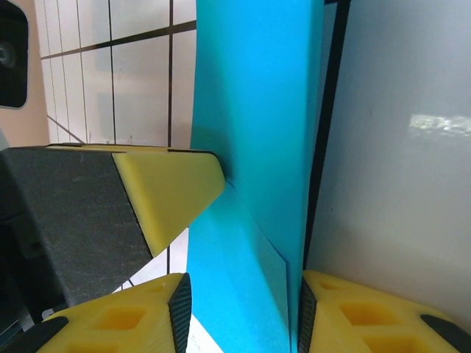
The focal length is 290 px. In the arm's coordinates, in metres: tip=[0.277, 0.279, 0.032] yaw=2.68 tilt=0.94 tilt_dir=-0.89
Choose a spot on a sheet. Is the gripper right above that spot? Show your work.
Sheet: pixel (257, 110)
Going straight down, the gripper lands at: (271, 274)
Gap right in the picture ≈ -0.004 m
Gap up in the picture ≈ 0.056 m
Picture right, in the arm's axes = (cos(yaw), sin(yaw)) = (cos(2.68), sin(2.68)) = (-0.895, 0.445)
Picture up, in the arm's axes = (-sin(yaw), cos(yaw)) = (-0.445, -0.895)
Move = gap right * picture right + gap up * picture up = -0.004 * (-0.895, 0.445) + 0.056 * (-0.445, -0.895) = (-0.021, -0.052) m
New position = tip + move = (0.277, 0.279) + (-0.021, -0.052) = (0.256, 0.227) m
Length of the move = sqrt((-0.021)^2 + (-0.052)^2) = 0.056 m
Lined up (within 0.02 m)? 0.056 >= 0.02, so no
